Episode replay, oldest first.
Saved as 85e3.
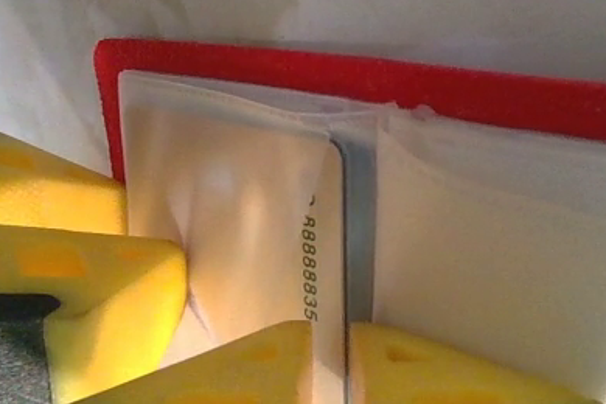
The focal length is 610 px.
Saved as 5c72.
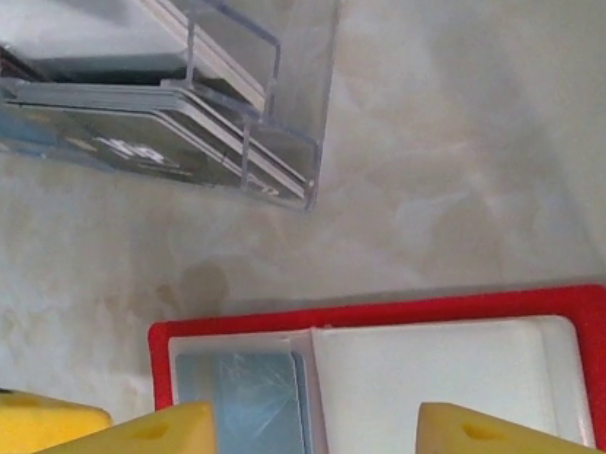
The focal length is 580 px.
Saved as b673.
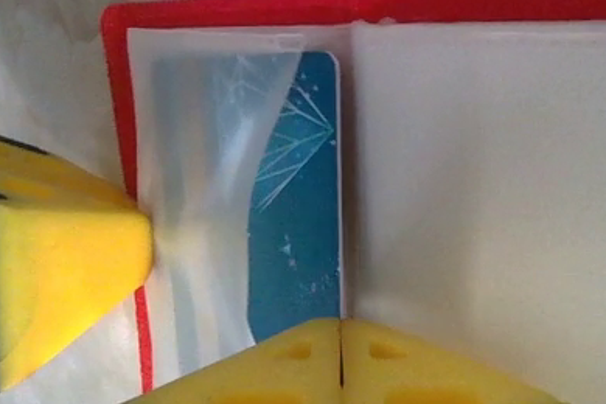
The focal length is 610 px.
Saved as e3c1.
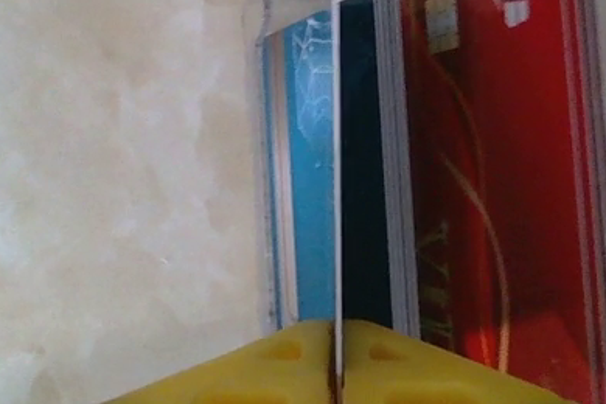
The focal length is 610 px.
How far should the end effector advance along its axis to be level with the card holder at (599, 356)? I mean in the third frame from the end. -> About 0.031 m.
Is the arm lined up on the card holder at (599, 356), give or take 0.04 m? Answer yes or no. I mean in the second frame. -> no
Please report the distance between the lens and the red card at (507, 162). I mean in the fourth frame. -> About 0.102 m from the camera.
